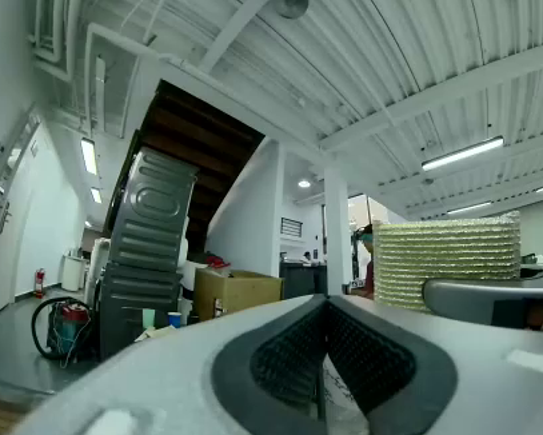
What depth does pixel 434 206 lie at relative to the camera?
3.893 metres

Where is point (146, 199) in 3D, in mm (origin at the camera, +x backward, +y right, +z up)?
(-1375, -886, 110)

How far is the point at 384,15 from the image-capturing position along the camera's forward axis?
2.907 ft

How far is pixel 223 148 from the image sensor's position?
230.6 centimetres

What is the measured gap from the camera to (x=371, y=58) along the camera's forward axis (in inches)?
49.51

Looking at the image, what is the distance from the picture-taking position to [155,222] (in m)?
1.397

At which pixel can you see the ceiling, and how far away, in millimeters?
[452,34], 785 millimeters

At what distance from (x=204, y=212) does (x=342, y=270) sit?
204.4 centimetres

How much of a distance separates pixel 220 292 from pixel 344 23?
2.132 metres

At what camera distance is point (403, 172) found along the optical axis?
2.945 metres

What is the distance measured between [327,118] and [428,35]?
1.347 m

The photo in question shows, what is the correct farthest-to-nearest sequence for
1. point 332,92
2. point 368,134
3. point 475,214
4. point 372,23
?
point 475,214 > point 368,134 > point 332,92 > point 372,23

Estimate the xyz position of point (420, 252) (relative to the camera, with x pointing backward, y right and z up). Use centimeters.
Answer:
(-12.7, 11.3, -3.0)

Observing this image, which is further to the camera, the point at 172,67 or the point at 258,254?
the point at 258,254

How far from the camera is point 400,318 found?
68mm

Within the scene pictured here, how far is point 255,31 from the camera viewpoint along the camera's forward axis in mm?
1232

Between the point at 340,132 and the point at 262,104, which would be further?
the point at 340,132

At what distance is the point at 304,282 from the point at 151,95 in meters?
2.470
